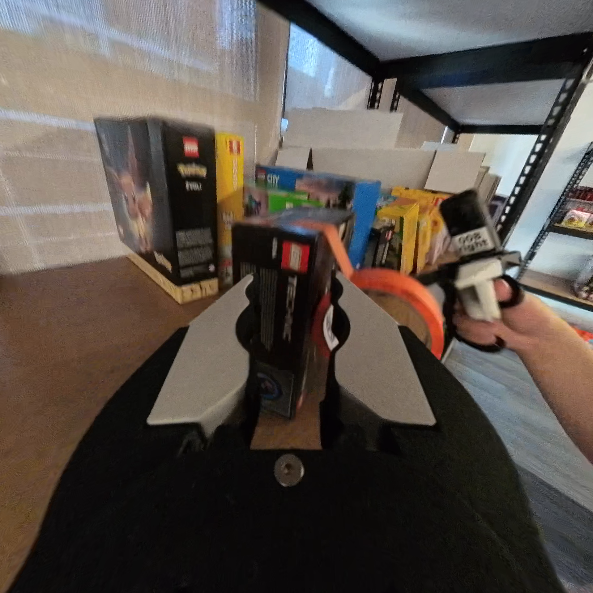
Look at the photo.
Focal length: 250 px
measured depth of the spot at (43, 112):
41 cm
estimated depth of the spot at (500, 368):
218 cm
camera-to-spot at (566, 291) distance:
216 cm
